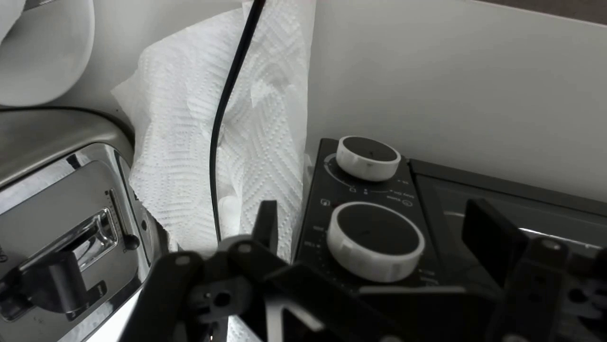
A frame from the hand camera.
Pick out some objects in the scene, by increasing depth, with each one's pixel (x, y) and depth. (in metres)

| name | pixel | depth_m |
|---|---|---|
| black toaster oven | [374, 217] | 0.170 |
| silver toaster | [77, 242] | 0.251 |
| white paper towel | [170, 101] | 0.281 |
| white bowl | [49, 47] | 0.291 |

